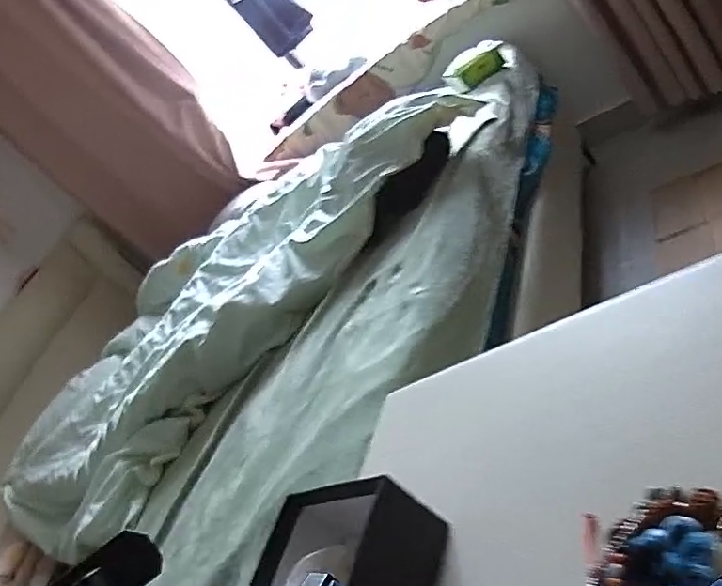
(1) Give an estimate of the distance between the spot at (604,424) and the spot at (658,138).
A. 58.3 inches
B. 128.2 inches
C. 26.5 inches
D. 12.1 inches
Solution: A.
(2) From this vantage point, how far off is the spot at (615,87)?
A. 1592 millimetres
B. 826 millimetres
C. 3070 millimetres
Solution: A.
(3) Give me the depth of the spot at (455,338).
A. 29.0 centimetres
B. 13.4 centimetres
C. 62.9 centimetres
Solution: C.
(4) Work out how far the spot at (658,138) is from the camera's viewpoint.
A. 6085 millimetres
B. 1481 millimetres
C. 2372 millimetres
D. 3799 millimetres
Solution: B.
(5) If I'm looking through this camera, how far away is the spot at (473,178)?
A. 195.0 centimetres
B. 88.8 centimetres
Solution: B.
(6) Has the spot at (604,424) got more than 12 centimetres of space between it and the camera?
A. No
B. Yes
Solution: B.
